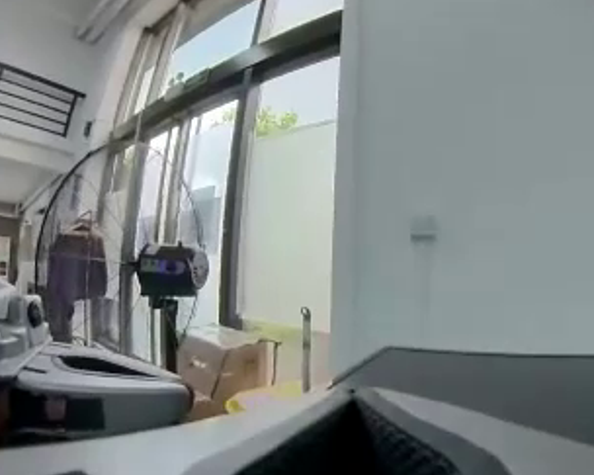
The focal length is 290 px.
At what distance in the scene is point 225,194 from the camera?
2.188 metres

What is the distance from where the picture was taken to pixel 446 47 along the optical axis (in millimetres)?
1018

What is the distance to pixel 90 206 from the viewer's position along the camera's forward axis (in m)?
3.386

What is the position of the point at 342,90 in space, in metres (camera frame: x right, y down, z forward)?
(0.198, -0.690, 1.289)

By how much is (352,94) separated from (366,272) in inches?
31.82

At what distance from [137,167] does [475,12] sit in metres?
3.321

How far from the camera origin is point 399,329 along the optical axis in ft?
3.404

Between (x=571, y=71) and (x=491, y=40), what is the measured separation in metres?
0.349

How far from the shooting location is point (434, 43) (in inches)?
41.36

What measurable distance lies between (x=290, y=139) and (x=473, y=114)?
3.933 feet

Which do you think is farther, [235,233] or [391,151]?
[235,233]

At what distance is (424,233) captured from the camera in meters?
1.015

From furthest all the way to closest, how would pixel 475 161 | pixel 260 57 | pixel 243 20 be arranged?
pixel 243 20, pixel 260 57, pixel 475 161

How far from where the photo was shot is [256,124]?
211.4 cm

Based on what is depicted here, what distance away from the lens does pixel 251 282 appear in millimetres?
1962

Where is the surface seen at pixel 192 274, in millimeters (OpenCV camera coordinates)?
(-328, 114, 917)

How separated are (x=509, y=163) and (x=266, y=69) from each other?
74.56 inches

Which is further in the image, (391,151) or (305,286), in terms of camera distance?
(305,286)

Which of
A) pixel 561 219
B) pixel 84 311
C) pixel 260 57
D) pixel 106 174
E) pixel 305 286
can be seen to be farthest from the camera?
pixel 106 174

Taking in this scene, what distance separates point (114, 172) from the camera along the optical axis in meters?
3.495

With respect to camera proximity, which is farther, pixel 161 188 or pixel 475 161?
pixel 161 188

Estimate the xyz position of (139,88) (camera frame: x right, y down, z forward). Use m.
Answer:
(-2.093, -1.899, 3.501)

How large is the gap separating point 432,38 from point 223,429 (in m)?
1.479
